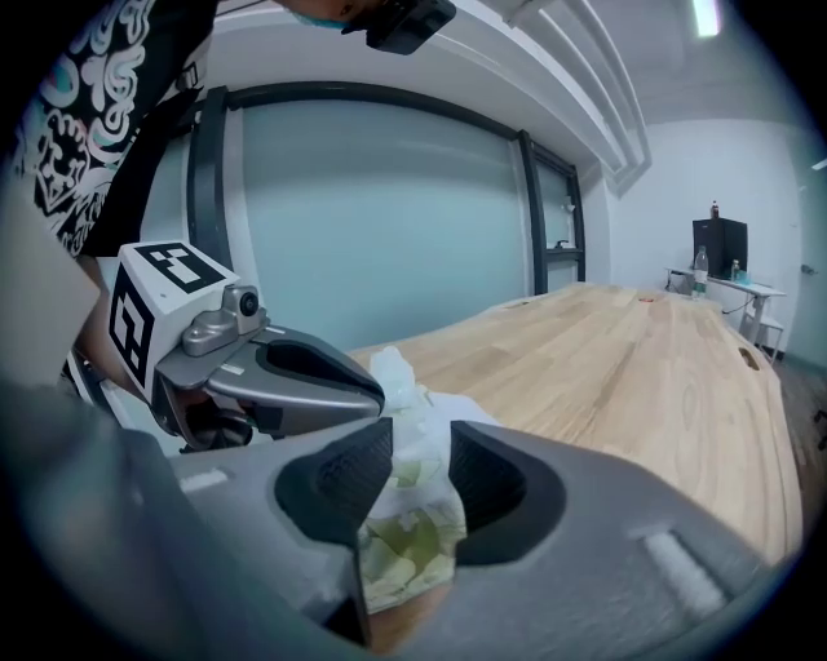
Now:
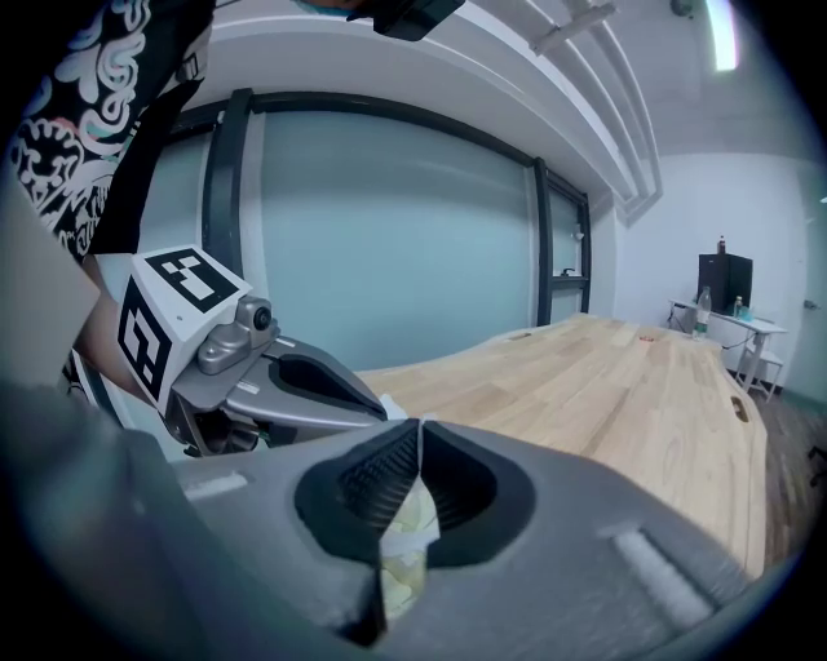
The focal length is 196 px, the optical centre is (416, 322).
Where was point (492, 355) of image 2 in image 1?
[491, 323]
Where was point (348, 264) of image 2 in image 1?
[337, 247]
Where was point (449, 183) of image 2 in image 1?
[433, 160]
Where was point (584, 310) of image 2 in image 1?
[581, 280]
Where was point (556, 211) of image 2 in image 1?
[545, 183]
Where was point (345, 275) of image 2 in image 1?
[335, 259]
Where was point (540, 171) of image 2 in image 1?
[525, 143]
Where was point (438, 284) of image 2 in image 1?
[431, 262]
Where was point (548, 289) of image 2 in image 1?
[543, 262]
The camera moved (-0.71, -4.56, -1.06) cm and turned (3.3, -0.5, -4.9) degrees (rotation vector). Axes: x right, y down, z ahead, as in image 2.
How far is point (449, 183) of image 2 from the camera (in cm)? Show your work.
Same point in image 1: (433, 160)
Lens distortion: too large to triangulate
Depth ≈ 86.7 cm
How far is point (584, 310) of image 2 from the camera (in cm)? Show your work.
Same point in image 1: (581, 280)
Lens distortion: too large to triangulate
Depth ≈ 172.5 cm
